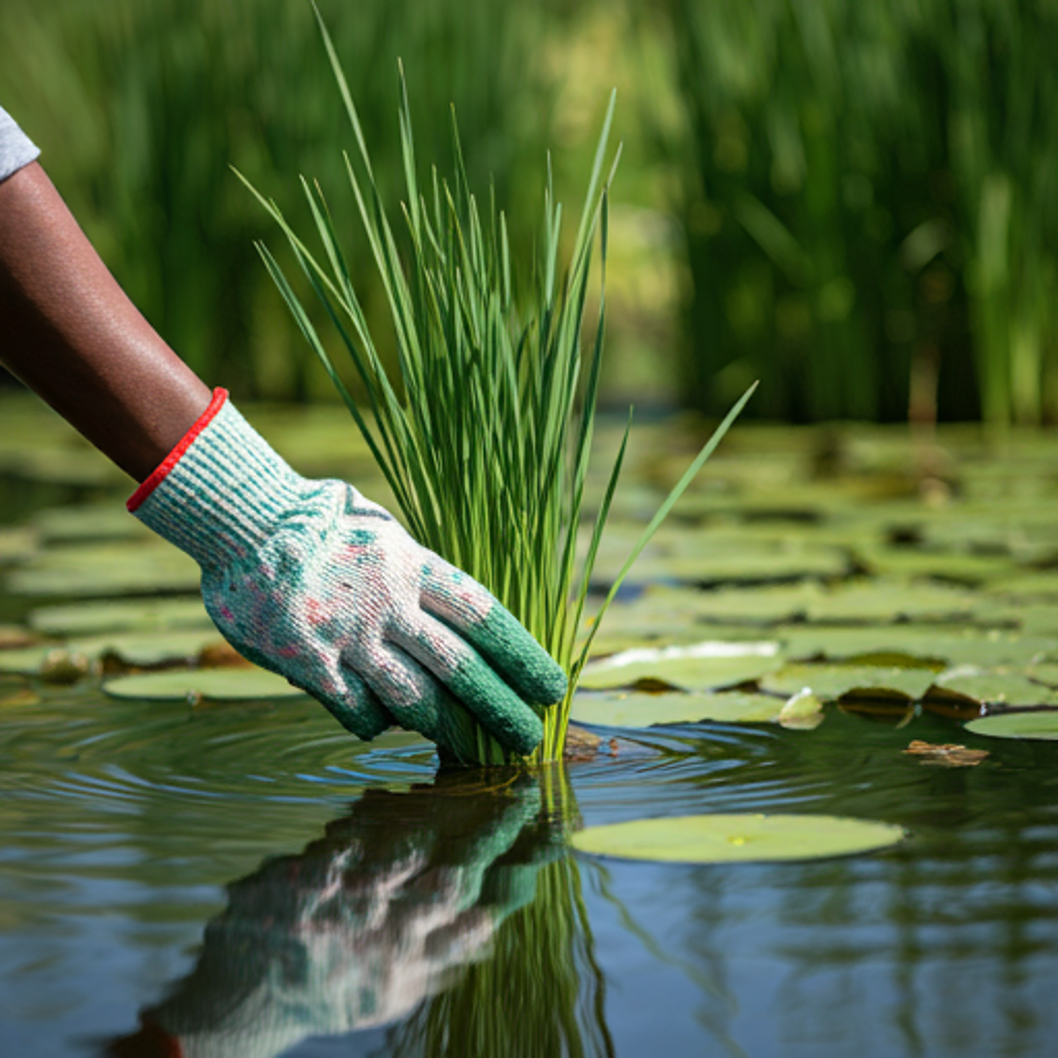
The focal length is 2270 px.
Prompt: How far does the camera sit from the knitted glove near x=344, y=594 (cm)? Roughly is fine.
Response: Somewhere near 113 cm.

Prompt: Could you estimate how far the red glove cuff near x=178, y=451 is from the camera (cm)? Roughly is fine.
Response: Roughly 113 cm.

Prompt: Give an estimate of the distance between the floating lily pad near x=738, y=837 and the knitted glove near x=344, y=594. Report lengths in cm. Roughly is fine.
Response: Looks like 24 cm.

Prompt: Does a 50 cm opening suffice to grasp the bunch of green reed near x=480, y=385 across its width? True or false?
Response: True

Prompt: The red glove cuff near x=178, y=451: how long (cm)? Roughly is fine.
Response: 8 cm end to end.

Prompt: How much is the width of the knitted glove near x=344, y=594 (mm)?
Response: 96 mm wide.

